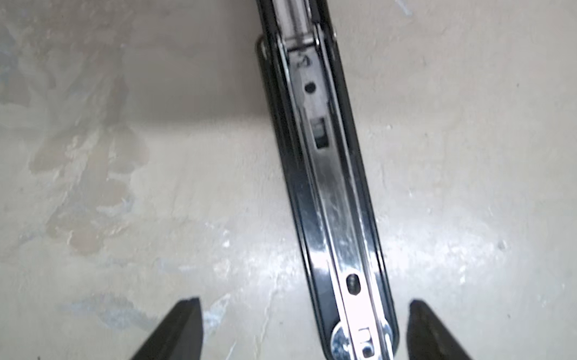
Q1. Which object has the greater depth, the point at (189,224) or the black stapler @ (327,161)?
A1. The point at (189,224)

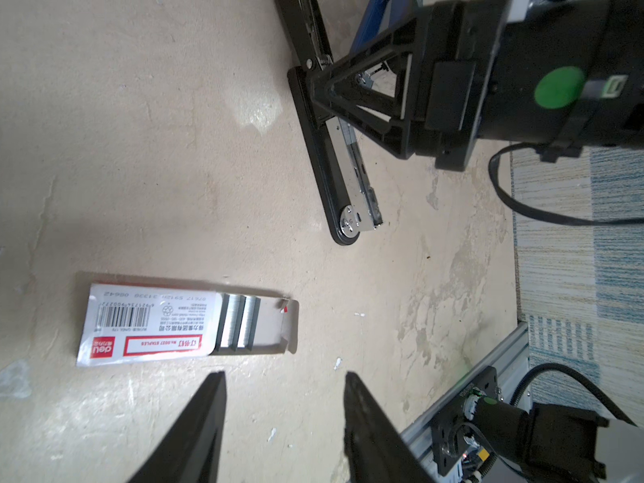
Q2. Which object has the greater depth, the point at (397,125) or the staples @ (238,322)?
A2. The staples @ (238,322)

